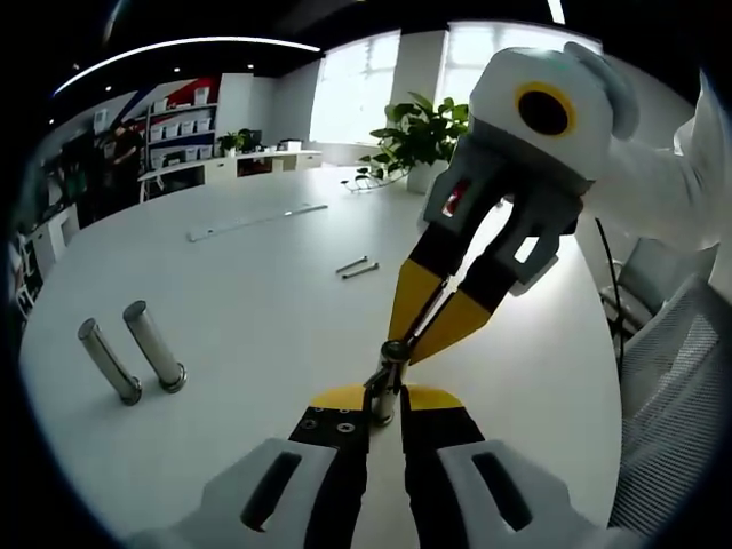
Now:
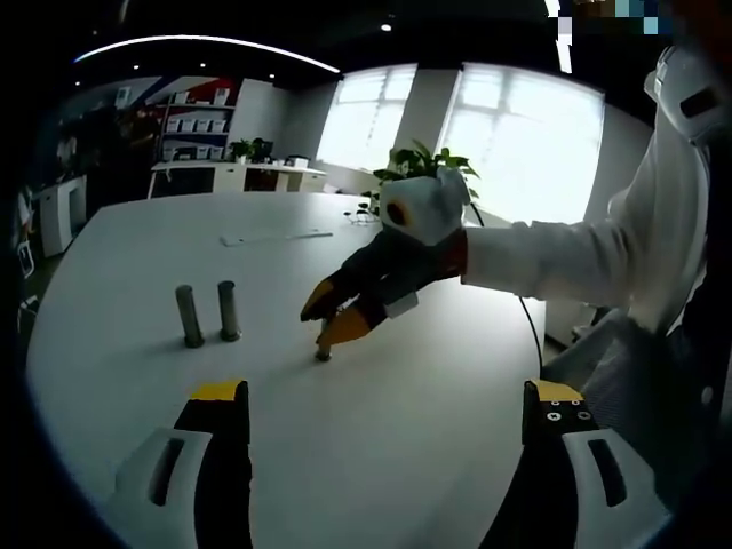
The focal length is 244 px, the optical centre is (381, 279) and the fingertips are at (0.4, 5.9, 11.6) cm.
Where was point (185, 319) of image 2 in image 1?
[103, 366]
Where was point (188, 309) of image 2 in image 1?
[99, 352]
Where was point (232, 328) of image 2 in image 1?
[169, 372]
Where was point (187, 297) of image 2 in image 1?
[92, 337]
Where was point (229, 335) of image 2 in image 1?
[168, 383]
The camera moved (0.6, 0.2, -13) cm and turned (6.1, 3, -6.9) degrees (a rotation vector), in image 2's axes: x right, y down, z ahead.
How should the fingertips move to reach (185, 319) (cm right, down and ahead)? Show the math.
Same point in image 1: (103, 366)
Lens distortion: too large to triangulate
Depth by eye ≈ 18.1 cm
Right of the camera ≈ -19.4 cm
Down from the camera ≈ 4.0 cm
From the fingertips = (right, down, depth) − fingertips = (-19.4, 4.0, 18.1) − (0.4, 5.9, 11.6) = (-19.8, -1.9, 6.5) cm
Between the fingers? no
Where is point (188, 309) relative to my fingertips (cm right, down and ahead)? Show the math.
Same point in image 1: (99, 352)
Lens distortion: too large to triangulate
Depth by eye ≈ 17.9 cm
Right of the camera ≈ -18.6 cm
Down from the camera ≈ 2.9 cm
From the fingertips = (right, down, depth) − fingertips = (-18.6, 2.9, 17.9) − (0.4, 5.9, 11.6) = (-19.0, -3.0, 6.3) cm
Between the fingers? no
